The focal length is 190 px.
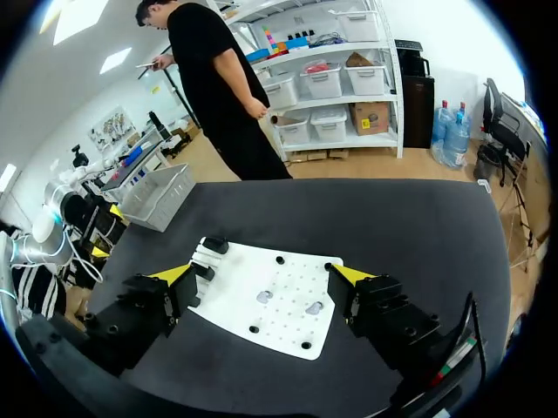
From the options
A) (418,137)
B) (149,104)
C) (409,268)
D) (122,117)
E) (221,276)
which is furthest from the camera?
(149,104)

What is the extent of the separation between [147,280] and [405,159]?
178.6 centimetres

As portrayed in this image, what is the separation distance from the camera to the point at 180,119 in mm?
4000

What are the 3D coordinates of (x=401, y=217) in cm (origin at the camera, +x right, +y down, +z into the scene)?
(22.9, 2.4, 25.6)

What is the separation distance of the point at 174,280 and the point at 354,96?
4.812 ft

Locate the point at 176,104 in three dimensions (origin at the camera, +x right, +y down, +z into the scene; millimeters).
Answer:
(-2381, -2587, 3870)

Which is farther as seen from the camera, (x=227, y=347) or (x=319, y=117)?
(x=319, y=117)

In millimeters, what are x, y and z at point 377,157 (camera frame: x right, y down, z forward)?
(977, -414, 1412)

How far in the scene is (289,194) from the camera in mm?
398

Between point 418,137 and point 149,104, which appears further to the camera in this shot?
point 149,104

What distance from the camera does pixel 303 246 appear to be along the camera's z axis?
30.1cm

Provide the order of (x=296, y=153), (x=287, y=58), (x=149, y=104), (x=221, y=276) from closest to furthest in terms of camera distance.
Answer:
(x=221, y=276), (x=287, y=58), (x=296, y=153), (x=149, y=104)

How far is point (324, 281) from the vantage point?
24.1 cm

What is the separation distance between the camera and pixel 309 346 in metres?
0.178

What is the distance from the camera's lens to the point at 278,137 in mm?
1670

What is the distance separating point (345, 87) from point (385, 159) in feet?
2.344

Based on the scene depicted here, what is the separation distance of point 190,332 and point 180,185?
432 millimetres

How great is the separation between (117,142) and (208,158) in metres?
2.880

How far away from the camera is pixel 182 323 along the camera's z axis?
0.268m

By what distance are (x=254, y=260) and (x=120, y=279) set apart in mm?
483

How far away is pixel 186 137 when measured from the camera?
3696 millimetres

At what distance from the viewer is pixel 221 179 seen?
2.086 metres
